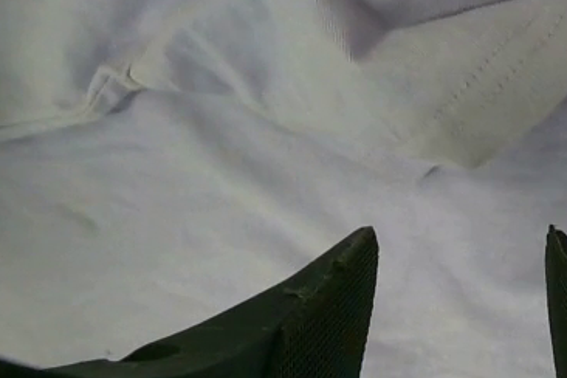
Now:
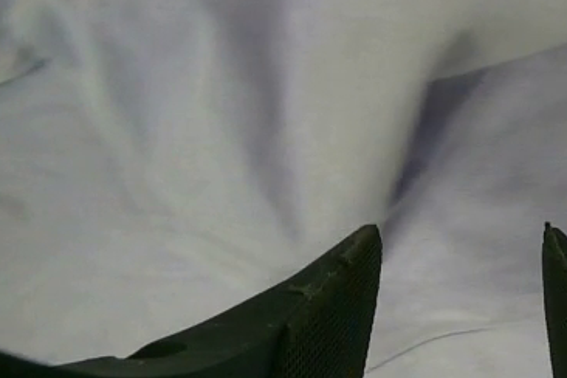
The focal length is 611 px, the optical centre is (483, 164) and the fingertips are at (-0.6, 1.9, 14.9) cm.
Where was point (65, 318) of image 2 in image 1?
[119, 325]
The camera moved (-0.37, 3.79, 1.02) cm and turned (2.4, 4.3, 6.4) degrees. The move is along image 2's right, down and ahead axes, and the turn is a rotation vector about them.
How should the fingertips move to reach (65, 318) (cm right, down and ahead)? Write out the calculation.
In image 1: (119, 325)
Lens distortion: small
With the camera's turn undone = (119, 325) rotated by (-2.4, -4.3, -6.4) degrees = (72, 406)
Parallax in y = 406 − 318 = 88 px
Pixels from centre = 406 − 164 = 242 px
Depth = (focal length × move down − pixels from centre × move ahead) ÷ parallax = (611 × 3.79 − 242 × 1.02) ÷ 88 = (2315.69 − 246.84) ÷ 88 = 2068.85 ÷ 88 = 23.5 cm
Right of the camera ≈ -16.3 cm
Down from the camera ≈ 6.0 cm
Offset = (right, down, depth) − fingertips = (-16.3, 6.0, 23.5) − (-0.6, 1.9, 14.9) = (-15.7, 4.1, 8.6) cm
Between the fingers? no
